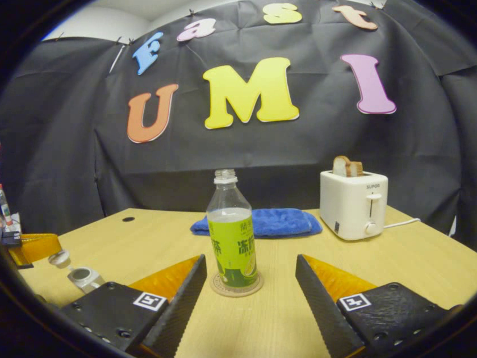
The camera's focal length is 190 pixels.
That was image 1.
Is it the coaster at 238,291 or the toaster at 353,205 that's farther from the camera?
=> the toaster
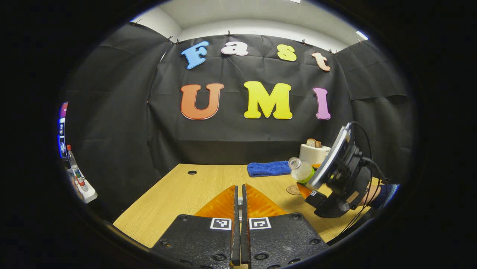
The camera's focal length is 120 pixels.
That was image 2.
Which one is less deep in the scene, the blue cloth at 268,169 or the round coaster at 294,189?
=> the round coaster
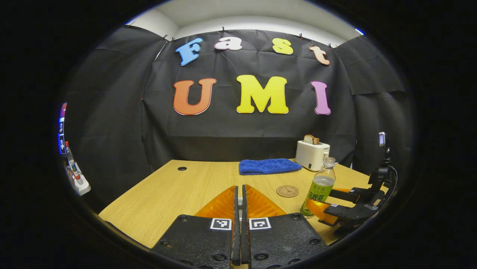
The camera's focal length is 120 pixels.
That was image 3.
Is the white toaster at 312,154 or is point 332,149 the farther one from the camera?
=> point 332,149
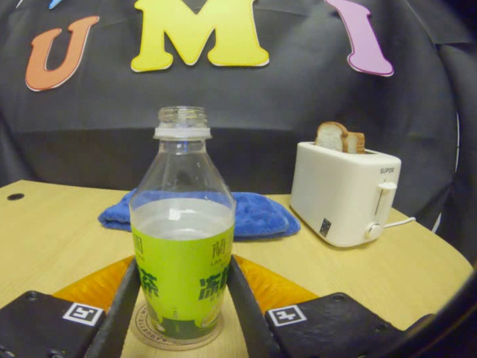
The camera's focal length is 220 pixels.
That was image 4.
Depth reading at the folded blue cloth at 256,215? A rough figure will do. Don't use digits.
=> three hundred sixty-nine millimetres
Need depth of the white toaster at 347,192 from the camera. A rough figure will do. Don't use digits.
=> two hundred ninety-two millimetres
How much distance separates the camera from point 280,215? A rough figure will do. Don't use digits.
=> three hundred sixty-five millimetres
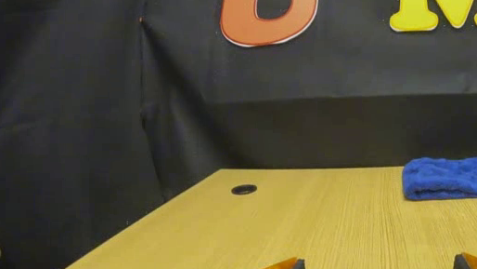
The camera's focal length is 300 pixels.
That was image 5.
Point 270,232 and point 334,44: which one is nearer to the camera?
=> point 270,232
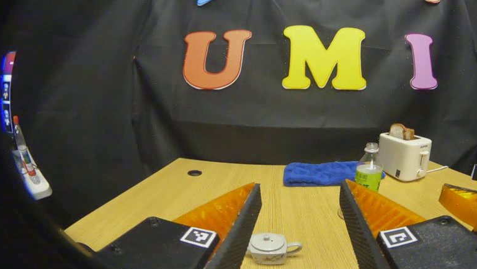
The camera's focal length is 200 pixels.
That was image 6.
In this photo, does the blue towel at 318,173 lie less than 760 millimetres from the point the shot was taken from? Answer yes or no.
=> yes
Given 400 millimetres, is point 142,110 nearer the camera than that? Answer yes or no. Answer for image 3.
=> no
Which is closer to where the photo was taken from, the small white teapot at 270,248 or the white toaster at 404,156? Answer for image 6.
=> the small white teapot
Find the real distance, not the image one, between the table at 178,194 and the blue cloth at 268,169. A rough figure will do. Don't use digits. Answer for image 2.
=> four hundred forty-three millimetres
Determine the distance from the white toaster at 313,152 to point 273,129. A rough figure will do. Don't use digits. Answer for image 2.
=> two hundred ninety-three millimetres
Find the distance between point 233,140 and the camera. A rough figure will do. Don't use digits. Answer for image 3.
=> six hundred seventy millimetres
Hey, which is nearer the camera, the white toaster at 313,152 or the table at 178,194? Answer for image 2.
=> the table
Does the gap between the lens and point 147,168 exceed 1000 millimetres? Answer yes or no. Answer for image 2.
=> no
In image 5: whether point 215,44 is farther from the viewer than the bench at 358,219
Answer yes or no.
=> yes
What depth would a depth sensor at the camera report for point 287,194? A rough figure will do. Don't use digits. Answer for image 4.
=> five hundred fifty-four millimetres
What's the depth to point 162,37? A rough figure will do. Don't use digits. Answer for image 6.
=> seven hundred seventy-one millimetres
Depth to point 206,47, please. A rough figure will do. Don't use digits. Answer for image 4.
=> four hundred twenty-four millimetres
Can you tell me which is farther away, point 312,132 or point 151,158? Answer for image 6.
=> point 151,158
